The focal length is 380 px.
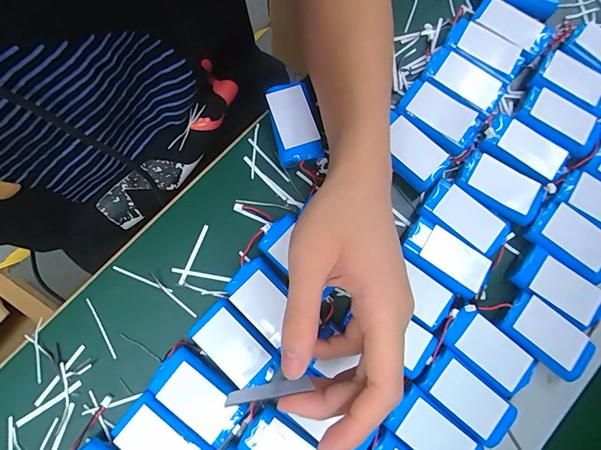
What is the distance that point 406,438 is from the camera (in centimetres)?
26.6

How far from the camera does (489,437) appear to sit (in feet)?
0.88

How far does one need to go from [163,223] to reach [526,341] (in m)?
0.29

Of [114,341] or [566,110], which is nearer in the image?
[114,341]

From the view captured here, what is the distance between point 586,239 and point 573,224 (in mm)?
16

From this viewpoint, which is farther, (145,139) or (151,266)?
(145,139)

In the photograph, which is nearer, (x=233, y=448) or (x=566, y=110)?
(x=233, y=448)

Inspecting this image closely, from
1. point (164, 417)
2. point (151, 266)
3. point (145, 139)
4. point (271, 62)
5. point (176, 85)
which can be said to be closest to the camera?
point (164, 417)

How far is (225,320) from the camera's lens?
278mm

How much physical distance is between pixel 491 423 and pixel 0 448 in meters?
0.35

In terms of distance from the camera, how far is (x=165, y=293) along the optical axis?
29.6 cm

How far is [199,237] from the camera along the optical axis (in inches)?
12.07

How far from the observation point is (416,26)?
1.147 feet

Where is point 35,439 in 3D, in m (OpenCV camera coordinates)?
(-0.190, 0.154, 0.273)

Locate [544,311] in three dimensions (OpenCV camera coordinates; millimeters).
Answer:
(183, 65, 285)

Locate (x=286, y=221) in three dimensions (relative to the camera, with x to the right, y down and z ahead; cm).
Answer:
(-1.1, -0.3, 29.7)

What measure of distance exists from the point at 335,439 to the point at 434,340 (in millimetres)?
128

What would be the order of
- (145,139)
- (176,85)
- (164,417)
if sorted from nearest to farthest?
(164,417), (176,85), (145,139)

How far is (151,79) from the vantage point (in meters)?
0.33

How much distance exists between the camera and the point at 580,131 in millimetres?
308

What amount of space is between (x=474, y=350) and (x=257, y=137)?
0.778 feet

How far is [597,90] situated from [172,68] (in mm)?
364

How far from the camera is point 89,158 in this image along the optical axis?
13.16 inches
